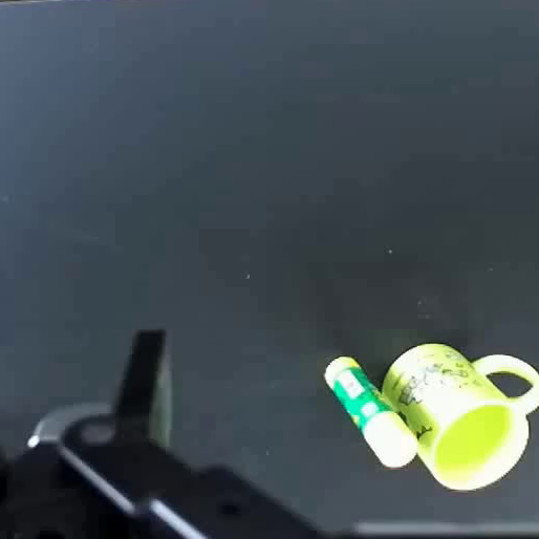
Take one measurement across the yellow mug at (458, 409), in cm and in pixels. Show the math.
Physical size ≈ 10.6 cm
Opposite edges: (446, 487), (467, 361)
Size in pixels = √((467 − 446)² + (487 − 361)²) = 128 px
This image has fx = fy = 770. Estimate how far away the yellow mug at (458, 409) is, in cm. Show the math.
Distance from the camera = focal length × physical size / size in pixels = 770 × 10.6 / 128 = 63.8 cm
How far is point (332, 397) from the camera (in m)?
0.675
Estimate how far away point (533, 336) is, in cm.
70.8
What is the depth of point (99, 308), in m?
0.580
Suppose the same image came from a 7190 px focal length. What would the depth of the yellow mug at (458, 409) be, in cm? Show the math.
Distance from the camera = focal length × physical size / size in pixels = 7190 × 10.6 / 128 = 595.4 cm
